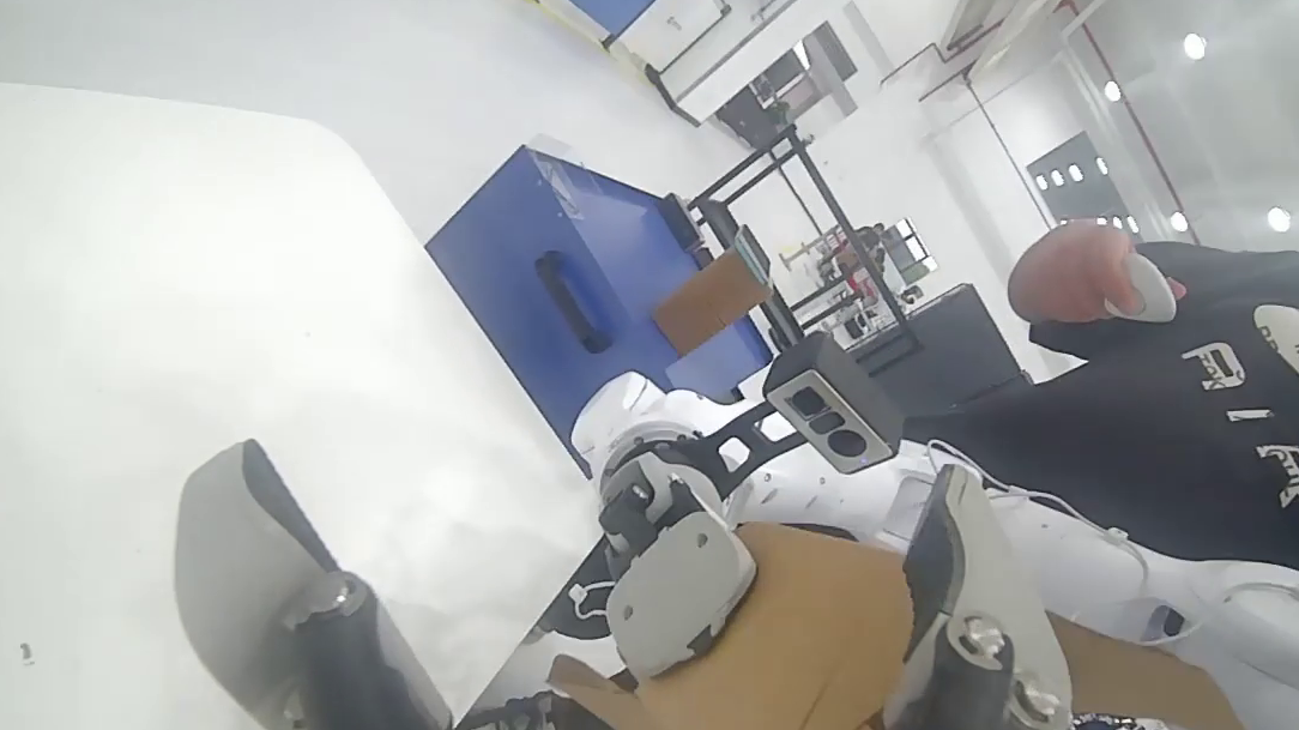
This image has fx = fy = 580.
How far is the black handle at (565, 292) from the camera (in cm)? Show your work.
Actual span ≈ 14.2 cm
Endpoints: (544, 253), (599, 353)
Span in pixels = √((599 − 544)² + (353 − 253)²) = 114 px
Distance from the camera = focal length × actual span / span in pixels = 580 × 14.2 / 114 = 72.2 cm
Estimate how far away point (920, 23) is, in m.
6.55
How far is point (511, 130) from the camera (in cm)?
277.9
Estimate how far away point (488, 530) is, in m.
0.57
